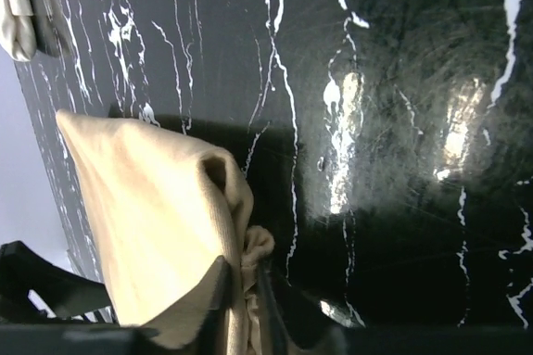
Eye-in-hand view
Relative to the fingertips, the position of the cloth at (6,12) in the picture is higher.
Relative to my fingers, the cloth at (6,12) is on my left.
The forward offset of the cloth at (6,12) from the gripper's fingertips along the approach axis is 0.299m.
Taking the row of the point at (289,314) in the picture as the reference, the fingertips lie above it.
